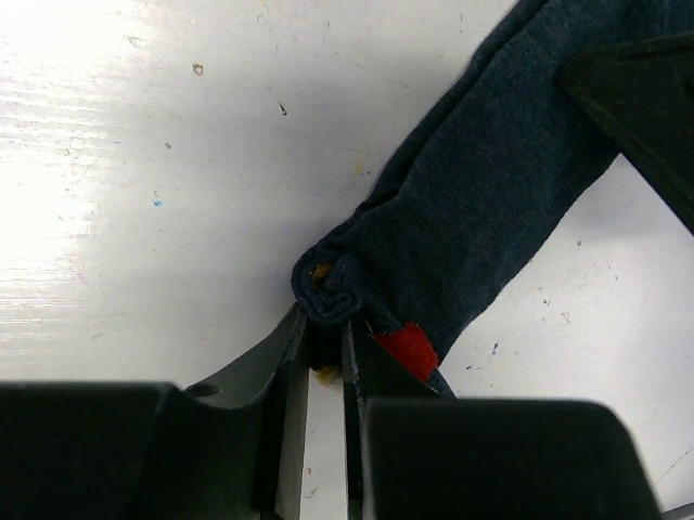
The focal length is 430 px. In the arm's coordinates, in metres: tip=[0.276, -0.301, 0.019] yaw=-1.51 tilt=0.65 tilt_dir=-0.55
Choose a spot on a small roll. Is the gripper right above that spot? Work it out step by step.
Small roll: pixel (331, 285)
Going straight down, the gripper lands at: (328, 313)
Gap right in the picture ≈ 0.001 m
Gap up in the picture ≈ 0.010 m
Picture right, in the arm's axes = (cos(yaw), sin(yaw)) = (cos(-1.51), sin(-1.51)) = (0.061, -0.998)
Picture up, in the arm's axes = (-sin(yaw), cos(yaw)) = (0.998, 0.061)
Move = gap right * picture right + gap up * picture up = 0.001 * (0.061, -0.998) + 0.010 * (0.998, 0.061) = (0.010, 0.000) m
New position = tip + move = (0.276, -0.301) + (0.010, 0.000) = (0.286, -0.301) m
Length of the move = sqrt(0.010^2 + 0.000^2) = 0.010 m
Lined up (within 0.02 m)? 0.010 < 0.02, so yes
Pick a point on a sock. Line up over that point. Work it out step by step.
Sock: pixel (487, 195)
Going straight down, the gripper lands at: (328, 313)
Gap right in the picture ≈ 0.063 m
Gap up in the picture ≈ 0.037 m
Picture right, in the arm's axes = (cos(yaw), sin(yaw)) = (cos(-1.51), sin(-1.51)) = (0.061, -0.998)
Picture up, in the arm's axes = (-sin(yaw), cos(yaw)) = (0.998, 0.061)
Move = gap right * picture right + gap up * picture up = 0.063 * (0.061, -0.998) + 0.037 * (0.998, 0.061) = (0.041, -0.061) m
New position = tip + move = (0.276, -0.301) + (0.041, -0.061) = (0.317, -0.362) m
Length of the move = sqrt(0.041^2 + (-0.061)^2) = 0.073 m
Lined up already (within 0.02 m)? 0.073 >= 0.02, so no
